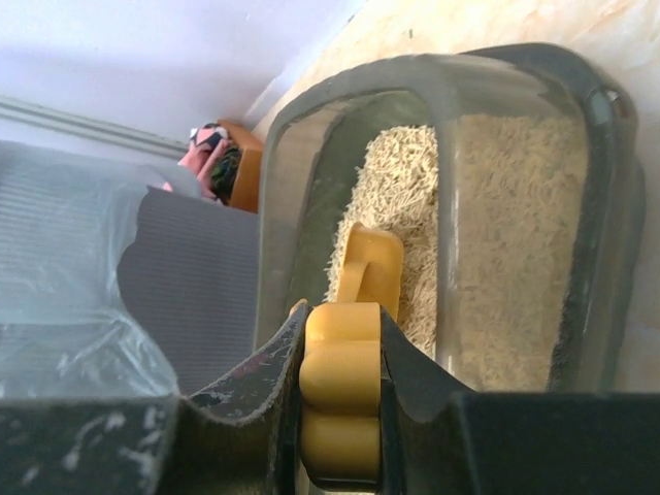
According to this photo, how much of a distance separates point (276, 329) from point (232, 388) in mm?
283

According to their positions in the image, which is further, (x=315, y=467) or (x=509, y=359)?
(x=509, y=359)

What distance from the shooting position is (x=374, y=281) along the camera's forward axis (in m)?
0.22

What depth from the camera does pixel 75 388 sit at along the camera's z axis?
0.38 m

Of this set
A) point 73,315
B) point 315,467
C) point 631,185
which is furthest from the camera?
point 73,315

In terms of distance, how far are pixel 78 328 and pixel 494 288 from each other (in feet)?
1.13

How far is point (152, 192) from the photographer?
1.414ft

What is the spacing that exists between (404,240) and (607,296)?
0.17 metres

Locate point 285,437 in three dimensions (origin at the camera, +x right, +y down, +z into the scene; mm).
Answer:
(-9, 37, 86)

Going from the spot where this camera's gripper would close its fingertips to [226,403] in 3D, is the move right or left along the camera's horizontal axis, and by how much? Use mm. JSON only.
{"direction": "left", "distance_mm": 23}

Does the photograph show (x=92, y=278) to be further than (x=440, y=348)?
Yes

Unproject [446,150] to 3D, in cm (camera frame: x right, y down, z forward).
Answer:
(3.8, -3.2, 14.5)

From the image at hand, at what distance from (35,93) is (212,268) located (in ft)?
2.06

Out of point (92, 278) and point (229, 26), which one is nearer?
point (92, 278)

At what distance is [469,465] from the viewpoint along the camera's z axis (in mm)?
38

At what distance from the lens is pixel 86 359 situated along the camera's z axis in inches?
14.97

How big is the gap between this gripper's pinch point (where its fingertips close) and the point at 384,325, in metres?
0.03

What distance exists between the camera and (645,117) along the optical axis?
195 millimetres

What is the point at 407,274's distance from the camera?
295 mm

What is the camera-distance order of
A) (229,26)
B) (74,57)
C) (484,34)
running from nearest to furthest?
(484,34)
(229,26)
(74,57)

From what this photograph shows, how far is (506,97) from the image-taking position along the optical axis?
0.492 ft

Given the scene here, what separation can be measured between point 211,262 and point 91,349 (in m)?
0.13

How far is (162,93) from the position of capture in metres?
0.79

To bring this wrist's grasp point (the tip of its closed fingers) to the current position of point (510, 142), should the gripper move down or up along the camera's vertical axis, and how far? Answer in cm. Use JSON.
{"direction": "up", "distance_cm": 5.6}

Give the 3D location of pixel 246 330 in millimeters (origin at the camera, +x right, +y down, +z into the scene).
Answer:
(-84, 85, 464)

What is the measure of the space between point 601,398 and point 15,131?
3.419 feet

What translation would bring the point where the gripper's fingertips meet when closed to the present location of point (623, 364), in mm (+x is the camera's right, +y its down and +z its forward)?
(123, 30, 37)
